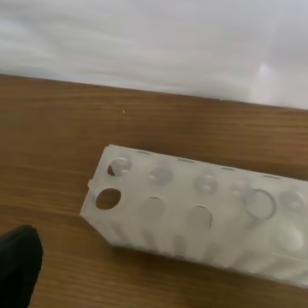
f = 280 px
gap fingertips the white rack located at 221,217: 8.4cm
